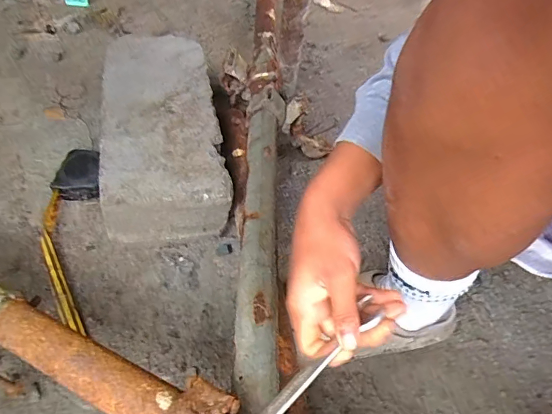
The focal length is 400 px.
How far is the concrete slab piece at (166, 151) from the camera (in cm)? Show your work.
Edges: (166, 35), (166, 241)
Actual span: about 35.8 cm
Apparent span = 241 - 35 = 206 px
Distance from the camera = focal length * actual span / apparent span = 400 * 35.8 / 206 = 69.5 cm
